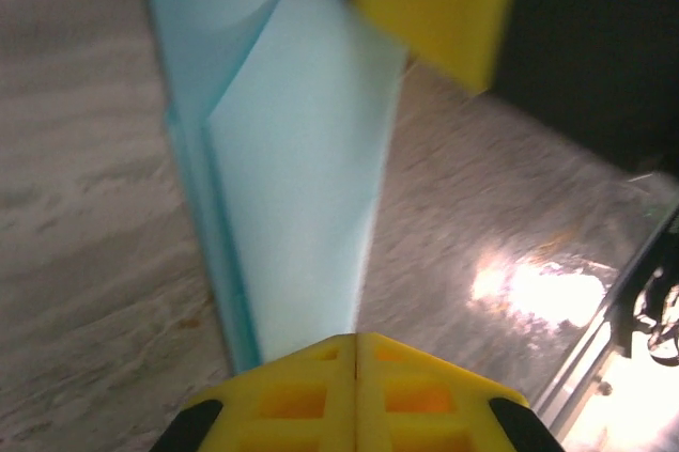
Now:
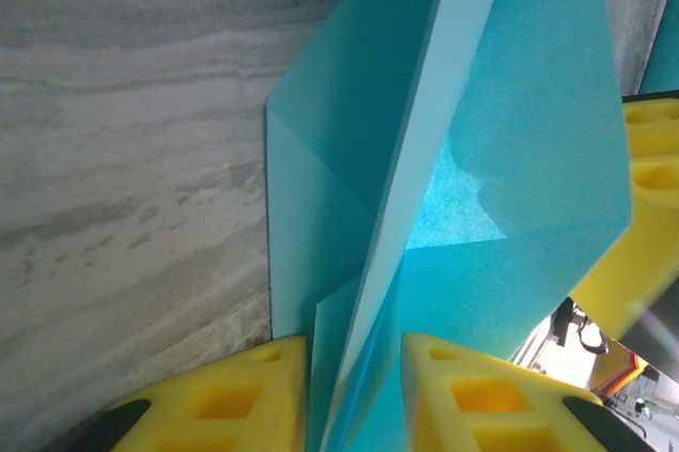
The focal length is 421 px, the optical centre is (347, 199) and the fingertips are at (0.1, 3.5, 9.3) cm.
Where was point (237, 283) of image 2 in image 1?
[160, 267]
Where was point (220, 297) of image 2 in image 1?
[142, 279]
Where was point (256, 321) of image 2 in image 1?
[187, 304]
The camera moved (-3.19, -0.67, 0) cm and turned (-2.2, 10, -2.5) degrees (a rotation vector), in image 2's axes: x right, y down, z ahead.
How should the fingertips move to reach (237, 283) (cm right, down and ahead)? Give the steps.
In image 1: (160, 267)
Lens distortion: small
Corrected for the turn = (160, 267) rotated by (2.2, -10, 2.5) degrees = (62, 246)
Disparity in x = 62 - 237 = -175 px
Pixels from centre = 62 - 347 = -285 px
Depth = (focal length × move right - pixels from centre × move ahead) / disparity = (421 × (-3.19) - (-285) × 0) / (-175) = (-1342.99 - 0) / (-175) = -1342.99 / (-175) = 7.7 cm
Right of the camera = (x - centre x) × depth / focal length = (237 - 347) × 7.7 / 421 = -2.0 cm
Down from the camera = (y - centre y) × depth / focal length = (283 - 199) × 7.7 / 421 = 1.5 cm
Offset = (right, down, depth) - fingertips = (-2.0, 1.5, 7.7) - (0.1, 3.5, 9.3) = (-2.1, -2.0, -1.6) cm
Would closing now pinch that exact spot? no
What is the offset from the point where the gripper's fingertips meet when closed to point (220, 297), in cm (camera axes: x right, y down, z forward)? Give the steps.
In image 1: (142, 279)
Lens distortion: small
Corrected for the turn = (142, 279) rotated by (2.2, -10, 2.5) degrees = (40, 259)
Disparity in x = 40 - 220 = -180 px
Pixels from centre = 40 - 347 = -307 px
Depth = (focal length × move right - pixels from centre × move ahead) / disparity = (421 × (-3.19) - (-307) × 0) / (-180) = (-1342.99 - 0) / (-180) = -1342.99 / (-180) = 7.5 cm
Right of the camera = (x - centre x) × depth / focal length = (220 - 347) × 7.5 / 421 = -2.3 cm
Down from the camera = (y - centre y) × depth / focal length = (297 - 199) × 7.5 / 421 = 1.7 cm
Offset = (right, down, depth) - fingertips = (-2.3, 1.7, 7.5) - (0.1, 3.5, 9.3) = (-2.4, -1.8, -1.8) cm
Would closing now pinch that exact spot? no
